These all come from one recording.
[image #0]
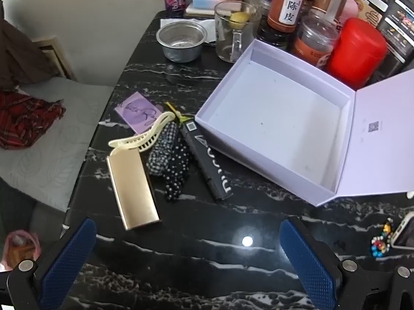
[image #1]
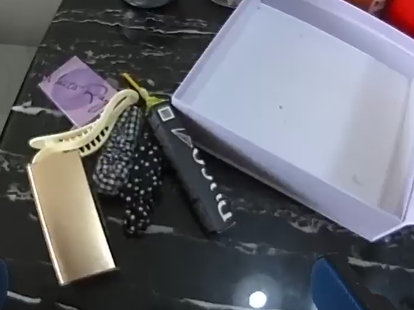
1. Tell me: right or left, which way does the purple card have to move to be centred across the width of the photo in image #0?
right
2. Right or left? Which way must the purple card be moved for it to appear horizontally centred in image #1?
right
